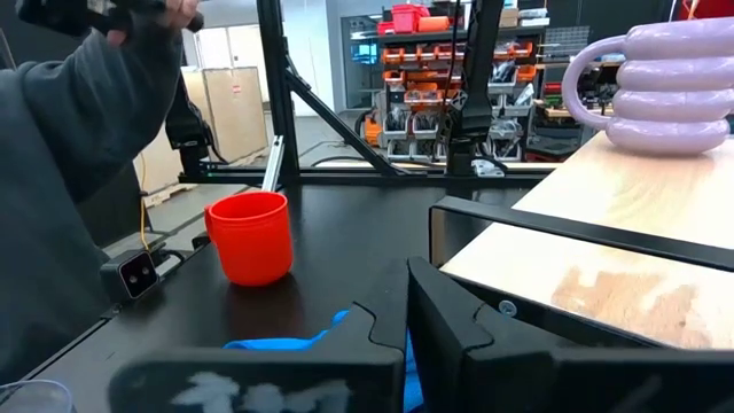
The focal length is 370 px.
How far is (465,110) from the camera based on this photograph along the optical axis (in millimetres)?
656

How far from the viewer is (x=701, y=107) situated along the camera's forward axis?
29.3cm

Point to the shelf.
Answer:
(596, 252)

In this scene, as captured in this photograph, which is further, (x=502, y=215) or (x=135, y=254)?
(x=135, y=254)

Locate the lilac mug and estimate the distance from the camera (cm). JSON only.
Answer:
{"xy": [672, 98], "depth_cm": 30.0}

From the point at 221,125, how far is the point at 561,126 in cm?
279.5

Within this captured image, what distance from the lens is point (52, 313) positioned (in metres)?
0.399

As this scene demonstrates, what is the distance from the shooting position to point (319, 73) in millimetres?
4694

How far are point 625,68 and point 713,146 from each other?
9.7cm

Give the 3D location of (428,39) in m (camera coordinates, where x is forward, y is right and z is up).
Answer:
(1.926, 0.317, 0.875)

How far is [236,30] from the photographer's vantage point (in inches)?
168.08

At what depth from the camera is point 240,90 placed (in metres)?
3.525

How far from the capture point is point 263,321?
1.219ft

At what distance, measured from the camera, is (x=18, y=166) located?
41.0 centimetres

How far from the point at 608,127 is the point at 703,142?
0.071 meters

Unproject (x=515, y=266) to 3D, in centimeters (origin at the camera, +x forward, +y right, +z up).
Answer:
(17.1, 6.8, -2.8)

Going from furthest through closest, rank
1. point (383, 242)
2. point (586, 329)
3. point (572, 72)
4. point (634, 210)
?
point (383, 242) → point (572, 72) → point (634, 210) → point (586, 329)

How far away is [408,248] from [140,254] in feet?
1.061

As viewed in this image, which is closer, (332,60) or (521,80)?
(521,80)
